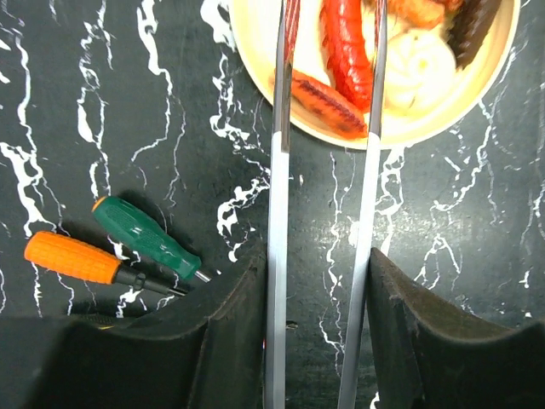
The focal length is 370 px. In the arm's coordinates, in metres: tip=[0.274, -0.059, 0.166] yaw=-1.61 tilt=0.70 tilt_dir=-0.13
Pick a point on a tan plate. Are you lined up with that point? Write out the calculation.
Tan plate: pixel (415, 129)
Spot straight below the gripper: (304, 196)
Gap right in the picture ≈ 0.083 m
Gap up in the picture ≈ 0.052 m
Picture right, in the arm's axes = (cos(yaw), sin(yaw)) = (cos(-1.61), sin(-1.61)) = (-0.039, -0.999)
Picture up, in the arm's axes = (-sin(yaw), cos(yaw)) = (0.999, -0.039)
Move = gap right · picture right + gap up · picture up = 0.083 · (-0.039, -0.999) + 0.052 · (0.999, -0.039) = (0.049, -0.085) m
Target = tip + move = (0.274, -0.059) + (0.049, -0.085) = (0.323, -0.144) m
Length of the move = √(0.049² + (-0.085)²) = 0.098 m
Lined up (within 0.02 m)? 0.098 ≥ 0.02, so no
